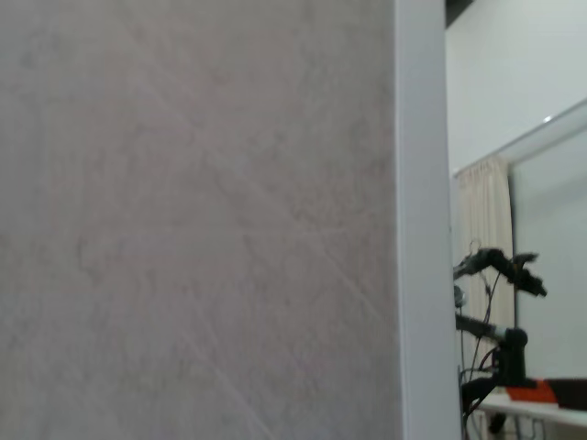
How far away from the viewer does the grey wall panel at x=193, y=221 sit? I need it in centimetres. Answer in a sentence. Answer: I'd say 56 centimeters.
Give me the range from the camera to the spot at x=492, y=94. I need it in centimetres. Answer in a sentence. Answer: The camera is 368 centimeters from the spot at x=492, y=94.
Please give distance of the spot at x=492, y=94 from the grey wall panel at x=193, y=221. I need it in centimetres. Answer in a sentence. Answer: The distance is about 351 centimeters.
